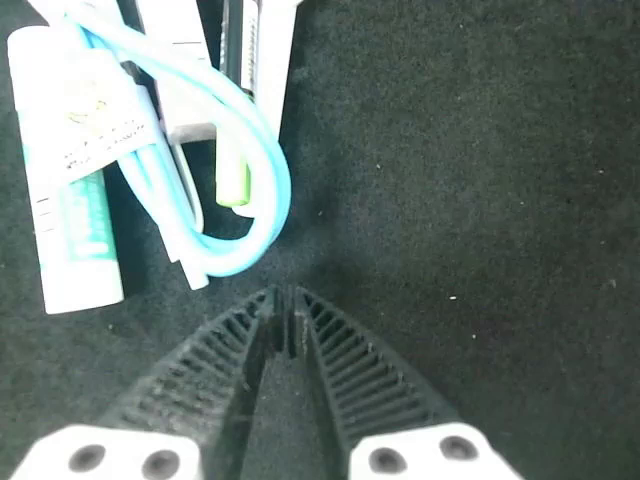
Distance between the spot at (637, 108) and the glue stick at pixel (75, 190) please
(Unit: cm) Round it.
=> approximately 19 centimetres
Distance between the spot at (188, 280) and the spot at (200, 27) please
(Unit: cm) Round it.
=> approximately 8 centimetres
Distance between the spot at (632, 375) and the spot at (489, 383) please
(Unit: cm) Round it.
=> approximately 5 centimetres
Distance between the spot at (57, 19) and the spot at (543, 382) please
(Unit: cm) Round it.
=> approximately 21 centimetres
